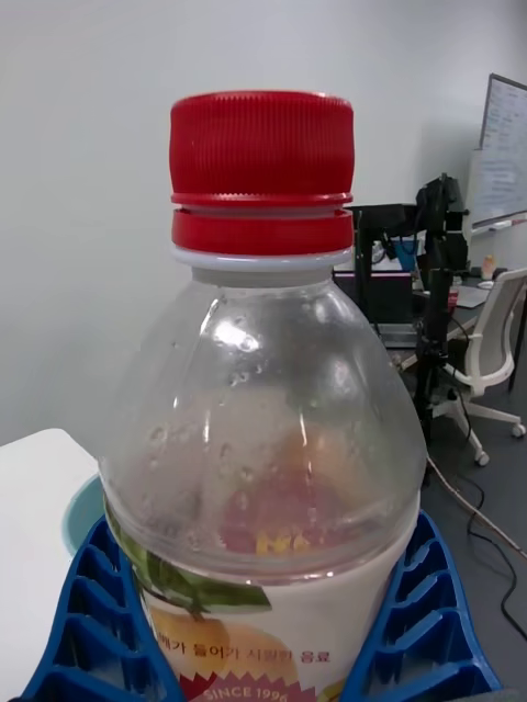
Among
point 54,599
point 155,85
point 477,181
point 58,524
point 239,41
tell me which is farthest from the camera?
point 477,181

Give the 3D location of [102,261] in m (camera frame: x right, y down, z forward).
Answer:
(-0.544, -0.323, 1.498)

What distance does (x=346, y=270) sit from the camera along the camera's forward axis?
1.825 m

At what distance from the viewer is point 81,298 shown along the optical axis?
1.480m

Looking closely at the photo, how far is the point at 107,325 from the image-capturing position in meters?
1.566

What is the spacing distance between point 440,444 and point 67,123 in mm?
2129

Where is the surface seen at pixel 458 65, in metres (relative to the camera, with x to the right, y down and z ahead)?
(1.326, -1.924, 2.829)

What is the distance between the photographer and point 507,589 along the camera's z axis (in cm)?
143.8

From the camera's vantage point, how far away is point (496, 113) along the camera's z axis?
279.5cm

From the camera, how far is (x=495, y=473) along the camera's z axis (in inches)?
78.42

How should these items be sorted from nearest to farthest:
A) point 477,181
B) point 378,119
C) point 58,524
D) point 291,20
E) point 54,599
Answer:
point 54,599
point 58,524
point 291,20
point 378,119
point 477,181

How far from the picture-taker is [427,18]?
247.2 centimetres

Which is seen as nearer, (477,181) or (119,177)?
(119,177)

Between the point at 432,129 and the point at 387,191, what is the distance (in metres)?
0.634

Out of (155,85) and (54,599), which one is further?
(155,85)

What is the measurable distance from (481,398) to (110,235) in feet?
7.630

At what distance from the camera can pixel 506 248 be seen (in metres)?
3.641

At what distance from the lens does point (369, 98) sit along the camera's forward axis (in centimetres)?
227.6

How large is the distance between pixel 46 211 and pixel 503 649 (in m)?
1.923

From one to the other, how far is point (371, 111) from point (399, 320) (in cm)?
128.0

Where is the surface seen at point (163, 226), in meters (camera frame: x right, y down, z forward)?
(-0.361, -0.482, 1.623)

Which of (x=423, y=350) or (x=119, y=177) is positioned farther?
(x=119, y=177)

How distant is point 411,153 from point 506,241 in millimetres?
1504
